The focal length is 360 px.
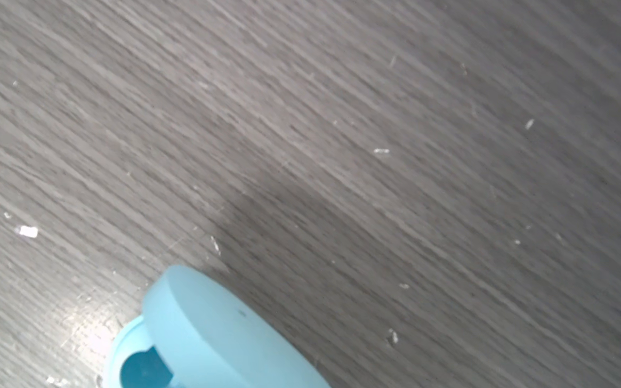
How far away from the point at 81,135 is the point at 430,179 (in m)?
0.108

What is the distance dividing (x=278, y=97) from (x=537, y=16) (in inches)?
3.00

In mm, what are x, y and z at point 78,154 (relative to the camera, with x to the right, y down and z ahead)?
(-72, -12, 100)

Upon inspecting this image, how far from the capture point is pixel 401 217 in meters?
0.116

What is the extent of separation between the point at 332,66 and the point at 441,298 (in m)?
0.073

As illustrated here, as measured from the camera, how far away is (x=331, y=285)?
0.113 meters

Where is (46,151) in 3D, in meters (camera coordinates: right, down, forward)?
(-0.083, -0.013, 0.098)

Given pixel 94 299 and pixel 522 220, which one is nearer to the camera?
pixel 94 299

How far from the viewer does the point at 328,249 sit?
113mm

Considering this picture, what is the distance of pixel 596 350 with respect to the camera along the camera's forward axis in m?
0.126

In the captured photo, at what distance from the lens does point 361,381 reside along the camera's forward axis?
0.115 metres

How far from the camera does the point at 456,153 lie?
11.8 cm

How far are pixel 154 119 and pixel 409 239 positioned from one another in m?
0.085

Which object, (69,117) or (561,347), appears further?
(561,347)

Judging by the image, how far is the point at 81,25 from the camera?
0.328ft

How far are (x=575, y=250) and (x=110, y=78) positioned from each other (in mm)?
147

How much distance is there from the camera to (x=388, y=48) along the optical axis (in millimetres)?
115

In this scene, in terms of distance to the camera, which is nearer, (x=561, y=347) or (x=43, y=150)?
(x=43, y=150)

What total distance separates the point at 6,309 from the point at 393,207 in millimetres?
127

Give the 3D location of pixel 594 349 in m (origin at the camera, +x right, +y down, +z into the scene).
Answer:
(0.082, 0.044, 0.126)

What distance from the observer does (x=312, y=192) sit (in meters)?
0.112
